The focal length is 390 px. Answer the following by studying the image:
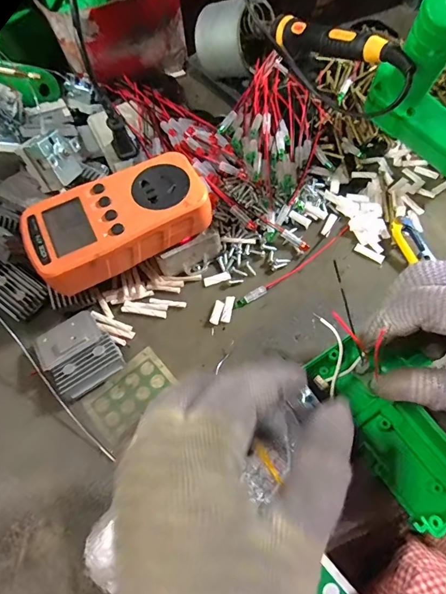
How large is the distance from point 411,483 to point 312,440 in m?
0.133

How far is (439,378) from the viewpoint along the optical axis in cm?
20.4

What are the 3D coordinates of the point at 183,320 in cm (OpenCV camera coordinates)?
(-3.1, 1.8, 30.4)

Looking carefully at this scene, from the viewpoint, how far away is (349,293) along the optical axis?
0.308 m

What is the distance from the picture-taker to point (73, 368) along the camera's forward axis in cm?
27.2

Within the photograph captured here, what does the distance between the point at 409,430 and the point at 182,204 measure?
213 mm

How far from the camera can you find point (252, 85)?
1.214 ft

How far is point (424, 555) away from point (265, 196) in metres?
0.280

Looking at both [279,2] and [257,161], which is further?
[279,2]

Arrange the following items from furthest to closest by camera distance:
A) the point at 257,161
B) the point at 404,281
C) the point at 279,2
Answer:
the point at 279,2 → the point at 257,161 → the point at 404,281

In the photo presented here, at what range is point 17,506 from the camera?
0.247 meters

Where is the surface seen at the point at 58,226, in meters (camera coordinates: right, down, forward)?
(-0.114, -0.049, 0.271)

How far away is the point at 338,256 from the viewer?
12.90 inches

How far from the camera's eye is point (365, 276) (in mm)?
316

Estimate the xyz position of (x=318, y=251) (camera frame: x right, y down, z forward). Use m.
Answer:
(0.082, -0.039, 0.328)

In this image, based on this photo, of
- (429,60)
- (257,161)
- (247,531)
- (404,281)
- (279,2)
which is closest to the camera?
(247,531)

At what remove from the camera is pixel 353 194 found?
34.7 centimetres

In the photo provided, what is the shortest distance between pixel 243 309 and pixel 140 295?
0.083 metres

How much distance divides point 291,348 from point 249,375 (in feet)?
0.428

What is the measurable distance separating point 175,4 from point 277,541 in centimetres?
46.2

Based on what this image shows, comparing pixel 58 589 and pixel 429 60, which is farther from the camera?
pixel 429 60

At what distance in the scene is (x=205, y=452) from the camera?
0.444 ft

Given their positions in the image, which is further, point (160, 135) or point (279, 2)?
point (279, 2)
